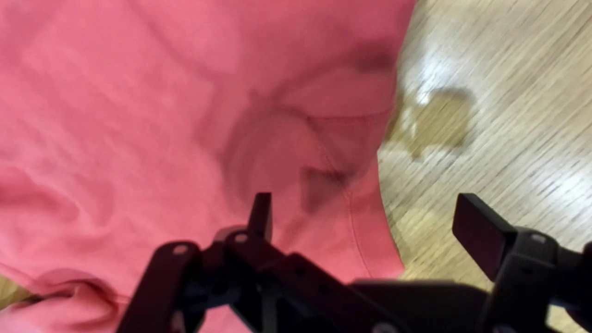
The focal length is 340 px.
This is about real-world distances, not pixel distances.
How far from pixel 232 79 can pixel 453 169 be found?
145mm

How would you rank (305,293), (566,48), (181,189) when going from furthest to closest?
(181,189), (566,48), (305,293)

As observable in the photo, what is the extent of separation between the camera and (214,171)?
216 mm

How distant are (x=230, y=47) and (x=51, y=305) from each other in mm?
251

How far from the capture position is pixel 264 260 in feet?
0.33

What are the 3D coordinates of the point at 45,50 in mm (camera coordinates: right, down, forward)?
(-154, -71, 207)

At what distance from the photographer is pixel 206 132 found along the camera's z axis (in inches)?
8.15

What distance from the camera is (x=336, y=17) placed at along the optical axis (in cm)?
17.0

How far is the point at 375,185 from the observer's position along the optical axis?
209 millimetres

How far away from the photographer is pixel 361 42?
0.561ft

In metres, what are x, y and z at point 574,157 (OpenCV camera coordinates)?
(0.162, -0.006, 0.200)

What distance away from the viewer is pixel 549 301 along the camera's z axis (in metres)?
0.08

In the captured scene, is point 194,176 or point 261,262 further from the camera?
point 194,176

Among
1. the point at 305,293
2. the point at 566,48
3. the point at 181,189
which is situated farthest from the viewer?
the point at 181,189

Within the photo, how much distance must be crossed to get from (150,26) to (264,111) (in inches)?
3.10

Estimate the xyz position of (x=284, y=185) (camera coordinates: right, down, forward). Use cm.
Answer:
(-0.8, 1.0, 20.5)

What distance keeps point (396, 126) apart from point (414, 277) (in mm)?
114

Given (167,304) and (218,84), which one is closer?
(167,304)

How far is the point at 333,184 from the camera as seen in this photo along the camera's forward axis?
0.20 meters

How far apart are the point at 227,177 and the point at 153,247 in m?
0.09

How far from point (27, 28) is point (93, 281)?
0.629 feet

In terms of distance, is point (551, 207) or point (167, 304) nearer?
point (167, 304)

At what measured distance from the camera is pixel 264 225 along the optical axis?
0.13m
